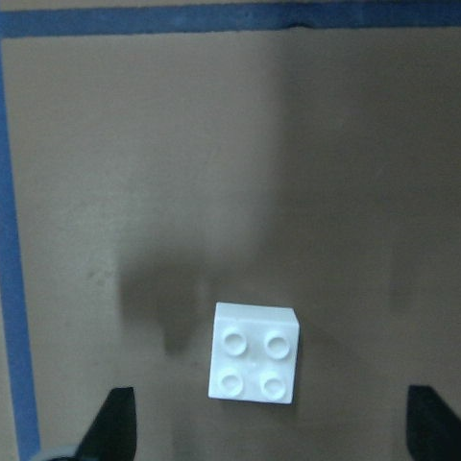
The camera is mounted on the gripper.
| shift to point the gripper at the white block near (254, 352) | left: 7 mm, up: 11 mm |
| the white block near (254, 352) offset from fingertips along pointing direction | 8 mm |
